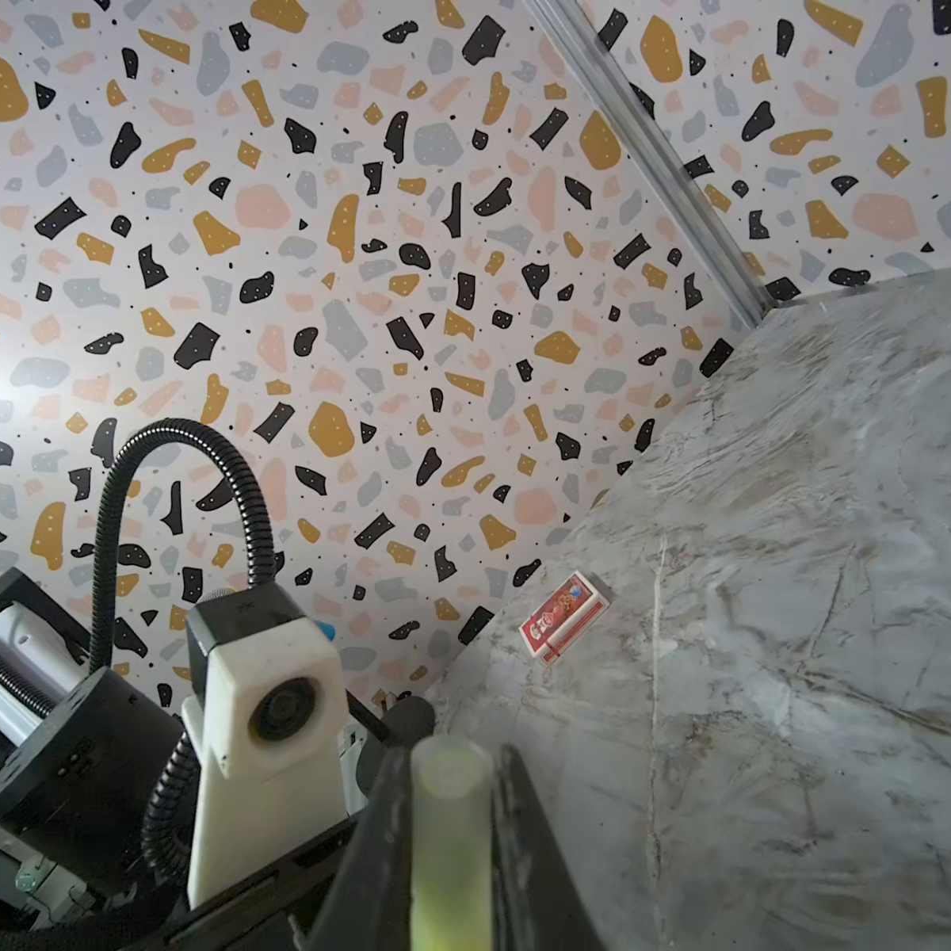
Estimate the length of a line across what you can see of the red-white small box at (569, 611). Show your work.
True size: about 8.8 cm
Edges: (530, 650), (595, 587)
Size in the image = sqrt((595 - 530)^2 + (650 - 587)^2) = 91 px
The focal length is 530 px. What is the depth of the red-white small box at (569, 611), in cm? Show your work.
Depth = focal length * true size / size in the image = 530 * 8.8 / 91 = 51.3 cm
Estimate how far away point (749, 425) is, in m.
0.566
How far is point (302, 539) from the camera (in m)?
0.700
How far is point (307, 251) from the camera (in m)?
0.667
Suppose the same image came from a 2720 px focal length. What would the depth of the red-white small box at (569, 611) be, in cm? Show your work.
Depth = focal length * true size / size in the image = 2720 * 8.8 / 91 = 263.0 cm
